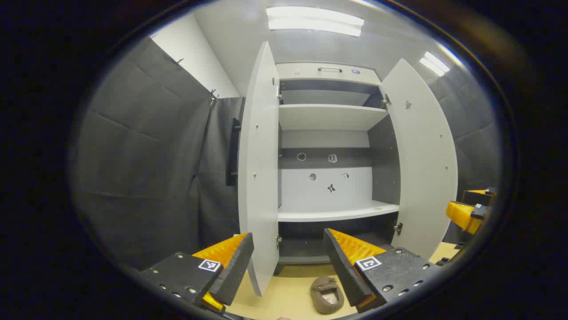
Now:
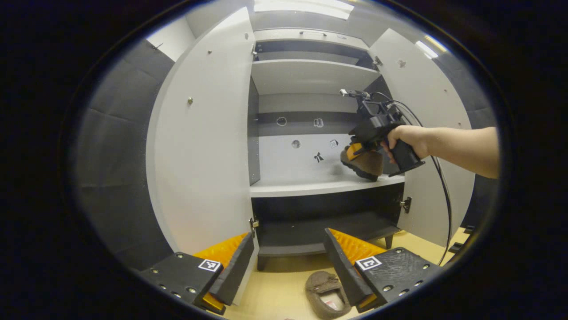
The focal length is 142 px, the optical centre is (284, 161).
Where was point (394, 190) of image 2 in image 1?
[390, 218]
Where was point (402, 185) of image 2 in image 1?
[396, 213]
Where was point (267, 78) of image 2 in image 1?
[290, 118]
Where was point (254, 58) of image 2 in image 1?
[279, 101]
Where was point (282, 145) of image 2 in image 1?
[302, 177]
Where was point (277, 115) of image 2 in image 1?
[298, 151]
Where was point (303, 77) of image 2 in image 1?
[321, 118]
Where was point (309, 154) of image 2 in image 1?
[323, 186]
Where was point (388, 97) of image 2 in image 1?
[393, 136]
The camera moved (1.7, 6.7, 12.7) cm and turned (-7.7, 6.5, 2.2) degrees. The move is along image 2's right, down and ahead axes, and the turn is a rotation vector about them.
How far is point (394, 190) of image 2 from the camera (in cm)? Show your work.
Same point in image 1: (390, 218)
Lens distortion: too large to triangulate
Depth by eye: about 40.7 cm
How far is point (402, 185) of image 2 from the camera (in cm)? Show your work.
Same point in image 1: (396, 213)
Lens distortion: too large to triangulate
Depth by eye: about 36.1 cm
